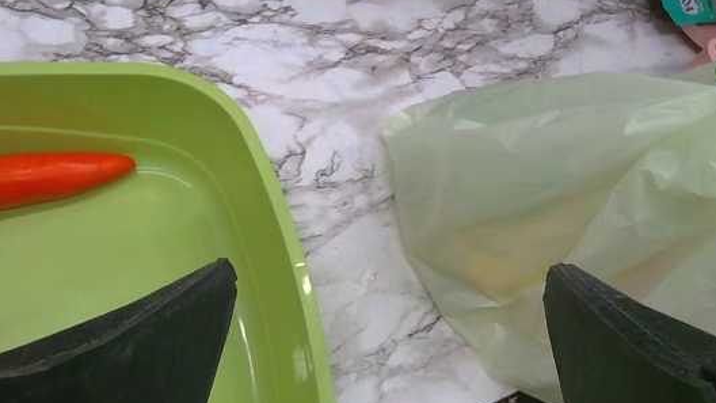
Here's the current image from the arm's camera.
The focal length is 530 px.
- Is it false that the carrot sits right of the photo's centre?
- Yes
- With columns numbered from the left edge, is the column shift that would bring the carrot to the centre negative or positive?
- Positive
